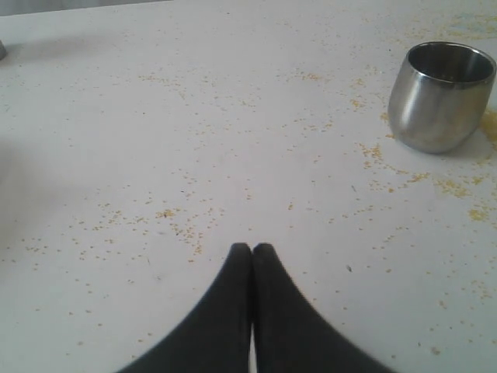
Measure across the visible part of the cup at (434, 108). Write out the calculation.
Real size ~ 9.3 cm
Edges: (419, 150), (459, 44)
Size in the image = sqrt((459 - 419)**2 + (150 - 44)**2) = 113 px
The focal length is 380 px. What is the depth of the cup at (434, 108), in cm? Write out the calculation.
Distance = focal length * real size / size in the image = 380 * 9.3 / 113 = 31.3 cm
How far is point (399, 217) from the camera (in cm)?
29.2
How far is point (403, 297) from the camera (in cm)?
24.4
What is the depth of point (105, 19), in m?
0.614
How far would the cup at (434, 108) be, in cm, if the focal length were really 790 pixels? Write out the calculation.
Distance = focal length * real size / size in the image = 790 * 9.3 / 113 = 65.0 cm
